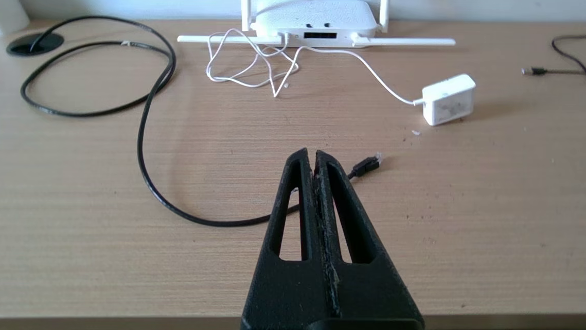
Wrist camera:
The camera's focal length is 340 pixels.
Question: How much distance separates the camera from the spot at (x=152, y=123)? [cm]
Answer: 44.4

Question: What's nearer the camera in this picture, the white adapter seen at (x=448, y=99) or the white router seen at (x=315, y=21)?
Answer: white adapter

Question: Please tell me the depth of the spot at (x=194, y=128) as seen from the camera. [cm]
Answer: 43.6

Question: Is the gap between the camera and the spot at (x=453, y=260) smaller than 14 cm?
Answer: No

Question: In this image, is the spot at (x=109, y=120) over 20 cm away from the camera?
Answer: Yes

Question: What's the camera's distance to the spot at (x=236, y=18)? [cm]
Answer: 67.6

